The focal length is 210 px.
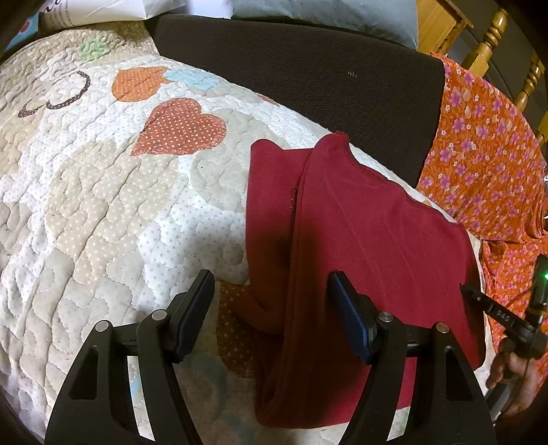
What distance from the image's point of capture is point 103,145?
127 millimetres

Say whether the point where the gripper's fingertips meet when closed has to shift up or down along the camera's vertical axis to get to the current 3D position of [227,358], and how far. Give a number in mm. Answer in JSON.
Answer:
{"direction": "down", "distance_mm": 44}

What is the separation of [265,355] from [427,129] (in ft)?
1.44

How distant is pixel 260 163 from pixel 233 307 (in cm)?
10.9

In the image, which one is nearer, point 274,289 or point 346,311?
point 346,311

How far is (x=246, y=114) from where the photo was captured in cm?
22.4

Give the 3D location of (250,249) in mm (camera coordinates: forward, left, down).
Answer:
(136, 14, 16)

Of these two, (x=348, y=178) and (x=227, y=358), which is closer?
(x=227, y=358)

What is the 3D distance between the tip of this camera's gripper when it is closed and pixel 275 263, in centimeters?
1.1

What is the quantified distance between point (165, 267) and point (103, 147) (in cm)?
11.9

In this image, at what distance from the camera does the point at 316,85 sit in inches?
11.55

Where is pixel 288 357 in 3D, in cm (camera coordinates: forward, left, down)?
(9.1, -0.9, 6.7)

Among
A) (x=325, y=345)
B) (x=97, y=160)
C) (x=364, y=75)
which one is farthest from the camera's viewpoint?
(x=364, y=75)

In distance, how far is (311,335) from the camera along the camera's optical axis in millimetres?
100

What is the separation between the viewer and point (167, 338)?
0.06 metres

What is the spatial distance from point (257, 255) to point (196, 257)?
39 mm

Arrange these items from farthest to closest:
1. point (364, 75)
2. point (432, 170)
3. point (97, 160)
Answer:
point (432, 170) → point (364, 75) → point (97, 160)

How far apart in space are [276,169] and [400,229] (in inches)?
5.85

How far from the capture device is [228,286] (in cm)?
13.0

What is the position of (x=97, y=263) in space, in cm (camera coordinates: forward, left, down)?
(9.5, 10.6, 2.4)

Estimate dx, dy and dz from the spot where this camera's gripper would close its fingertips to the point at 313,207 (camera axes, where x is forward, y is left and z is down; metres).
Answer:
(0.009, -0.028, -0.046)

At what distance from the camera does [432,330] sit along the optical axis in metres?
0.06

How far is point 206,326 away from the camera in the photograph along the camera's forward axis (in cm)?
11.1

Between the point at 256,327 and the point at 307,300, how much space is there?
0.04m

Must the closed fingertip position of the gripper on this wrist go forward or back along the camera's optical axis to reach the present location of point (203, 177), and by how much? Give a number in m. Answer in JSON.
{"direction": "forward", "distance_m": 0.029}

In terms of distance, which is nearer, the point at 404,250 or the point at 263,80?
the point at 404,250

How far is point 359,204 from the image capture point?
17.9 centimetres
